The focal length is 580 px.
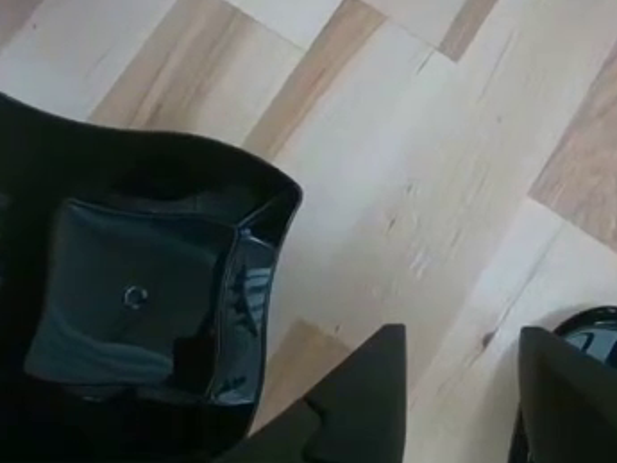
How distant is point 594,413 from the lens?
67mm

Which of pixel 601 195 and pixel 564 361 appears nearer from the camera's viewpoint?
pixel 564 361

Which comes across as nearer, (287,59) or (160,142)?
(160,142)

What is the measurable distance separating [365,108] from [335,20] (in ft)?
0.10

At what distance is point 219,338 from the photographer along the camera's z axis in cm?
17.7

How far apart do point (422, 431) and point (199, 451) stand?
0.07 m

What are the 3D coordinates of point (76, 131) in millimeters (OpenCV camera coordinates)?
(-57, -25, 160)

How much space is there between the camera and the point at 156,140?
0.522ft

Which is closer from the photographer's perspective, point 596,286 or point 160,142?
point 160,142

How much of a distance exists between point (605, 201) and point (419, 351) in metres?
0.08

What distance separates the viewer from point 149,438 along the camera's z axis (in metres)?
0.17

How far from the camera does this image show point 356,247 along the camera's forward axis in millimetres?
187

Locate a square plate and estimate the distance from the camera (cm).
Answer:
(70, 299), 18.5 cm

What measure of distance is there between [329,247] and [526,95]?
8.6 cm

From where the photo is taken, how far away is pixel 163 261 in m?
0.18

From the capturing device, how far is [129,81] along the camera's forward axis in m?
0.20

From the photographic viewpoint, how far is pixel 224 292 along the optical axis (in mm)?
178

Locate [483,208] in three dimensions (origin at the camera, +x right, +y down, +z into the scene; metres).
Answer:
(0.059, -0.008, 0.187)

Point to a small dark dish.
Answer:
[612, 354]
